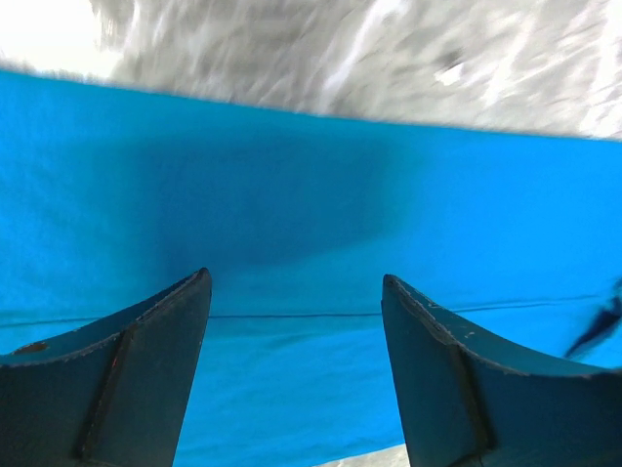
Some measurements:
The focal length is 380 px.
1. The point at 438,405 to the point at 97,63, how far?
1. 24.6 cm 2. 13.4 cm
2. 13.4 cm
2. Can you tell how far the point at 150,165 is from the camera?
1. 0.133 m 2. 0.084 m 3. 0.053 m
1. 0.133 m
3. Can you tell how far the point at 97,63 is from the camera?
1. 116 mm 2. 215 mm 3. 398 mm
1. 116 mm
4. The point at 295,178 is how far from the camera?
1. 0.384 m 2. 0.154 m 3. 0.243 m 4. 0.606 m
2. 0.154 m
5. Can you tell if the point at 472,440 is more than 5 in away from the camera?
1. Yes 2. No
2. No
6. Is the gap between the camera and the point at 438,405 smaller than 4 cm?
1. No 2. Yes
1. No
